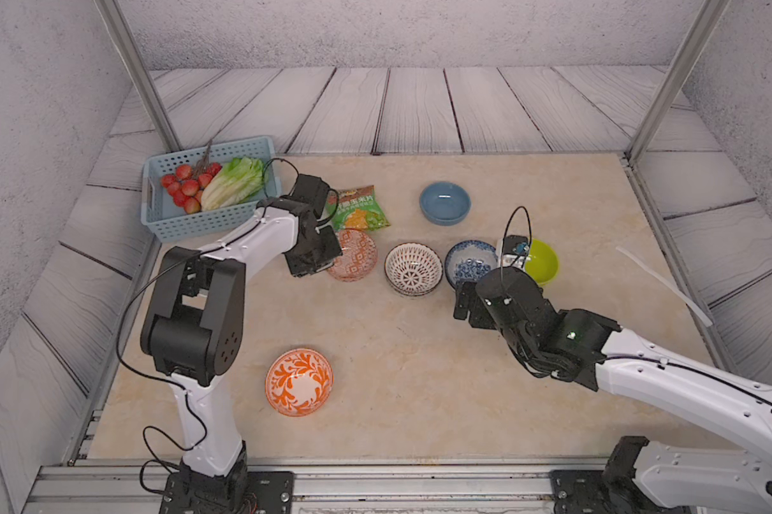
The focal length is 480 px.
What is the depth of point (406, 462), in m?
0.80
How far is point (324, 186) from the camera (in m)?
0.84
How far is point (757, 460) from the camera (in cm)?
45.3
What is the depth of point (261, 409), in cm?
83.8
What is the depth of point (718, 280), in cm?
97.1
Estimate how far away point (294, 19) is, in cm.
100.0
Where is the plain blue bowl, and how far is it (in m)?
(444, 203), 1.113 m
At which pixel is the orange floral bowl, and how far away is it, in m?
(299, 382), 0.854 m
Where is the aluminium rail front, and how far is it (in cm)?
(323, 497), 76.0 cm
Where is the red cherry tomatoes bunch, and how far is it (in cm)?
(184, 186), 112.2 cm
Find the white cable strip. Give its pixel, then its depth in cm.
(691, 307), 96.6 cm
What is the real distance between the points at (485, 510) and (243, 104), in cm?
95.1
